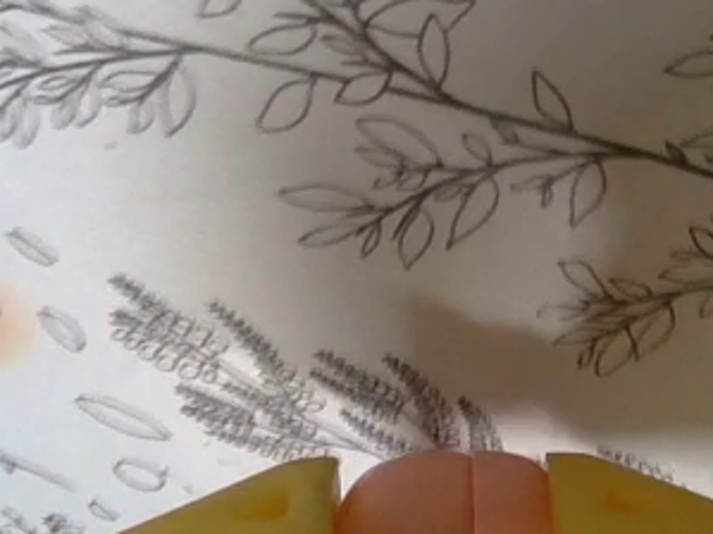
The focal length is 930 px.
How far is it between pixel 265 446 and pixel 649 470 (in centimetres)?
4.4

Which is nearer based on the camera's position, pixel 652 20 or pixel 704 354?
pixel 652 20

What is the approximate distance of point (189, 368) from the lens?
0.349 feet

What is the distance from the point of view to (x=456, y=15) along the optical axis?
0.07 metres

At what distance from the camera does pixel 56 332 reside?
107 millimetres

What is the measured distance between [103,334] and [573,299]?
0.168 feet

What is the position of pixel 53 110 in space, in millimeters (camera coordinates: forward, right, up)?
(85, -27, 14)

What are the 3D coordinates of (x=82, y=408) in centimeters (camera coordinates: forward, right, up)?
(11.6, -3.2, -1.6)

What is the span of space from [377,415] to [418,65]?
0.04 meters

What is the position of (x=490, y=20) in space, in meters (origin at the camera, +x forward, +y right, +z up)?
(0.070, 0.010, 0.019)

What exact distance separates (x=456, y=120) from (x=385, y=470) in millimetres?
35

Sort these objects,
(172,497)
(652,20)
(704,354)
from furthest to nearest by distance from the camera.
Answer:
(172,497) → (704,354) → (652,20)

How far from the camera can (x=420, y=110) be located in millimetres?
77

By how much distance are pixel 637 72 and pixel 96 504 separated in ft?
0.31

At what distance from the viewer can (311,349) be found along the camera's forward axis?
0.10m

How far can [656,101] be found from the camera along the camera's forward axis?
7.1cm

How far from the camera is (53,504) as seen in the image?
133 mm

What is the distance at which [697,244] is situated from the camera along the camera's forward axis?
0.08 m

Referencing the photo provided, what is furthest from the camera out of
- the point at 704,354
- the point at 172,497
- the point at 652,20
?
the point at 172,497

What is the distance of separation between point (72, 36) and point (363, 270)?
0.03m

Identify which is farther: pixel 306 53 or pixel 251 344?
pixel 251 344

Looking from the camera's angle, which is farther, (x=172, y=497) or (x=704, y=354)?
(x=172, y=497)

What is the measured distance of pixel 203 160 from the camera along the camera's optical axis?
8.5 cm
